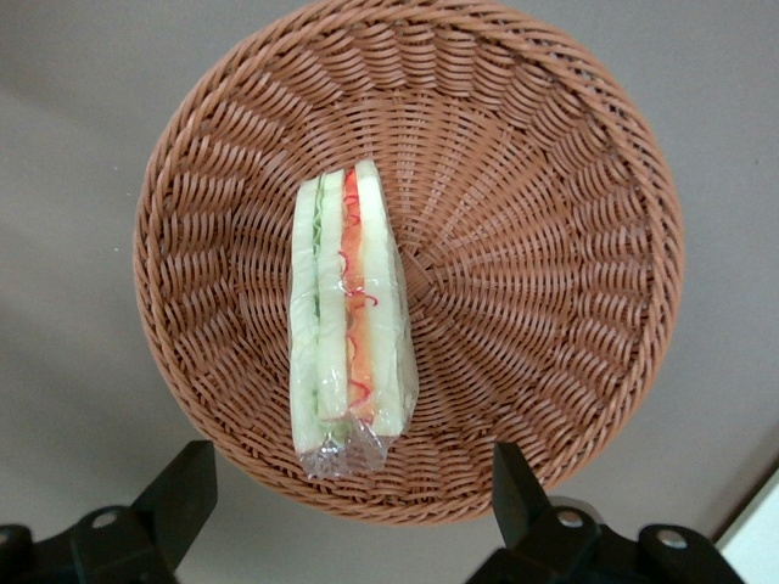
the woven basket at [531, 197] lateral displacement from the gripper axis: Right 0.093 meters.
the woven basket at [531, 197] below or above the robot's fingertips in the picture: Above.
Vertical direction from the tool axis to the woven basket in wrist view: Up.
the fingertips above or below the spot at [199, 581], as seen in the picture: Above.
